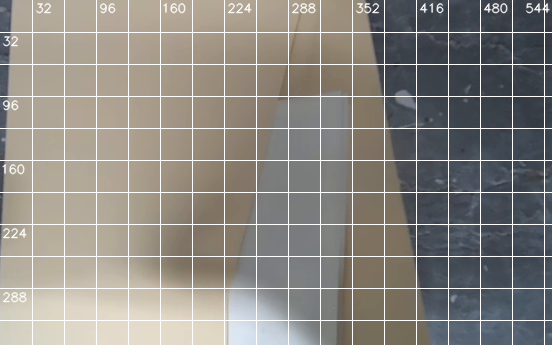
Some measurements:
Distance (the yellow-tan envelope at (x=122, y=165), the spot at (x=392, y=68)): 10.6 centimetres
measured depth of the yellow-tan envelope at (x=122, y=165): 12.8 centimetres
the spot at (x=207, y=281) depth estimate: 13.5 centimetres
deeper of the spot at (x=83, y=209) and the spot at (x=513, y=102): The spot at (x=513, y=102)
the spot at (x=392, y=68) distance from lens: 14.4 centimetres
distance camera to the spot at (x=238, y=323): 13.5 centimetres
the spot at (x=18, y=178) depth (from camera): 12.2 centimetres
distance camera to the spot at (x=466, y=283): 15.2 centimetres
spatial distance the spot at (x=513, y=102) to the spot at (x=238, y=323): 12.9 centimetres
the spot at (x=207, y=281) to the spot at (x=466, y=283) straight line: 10.2 centimetres
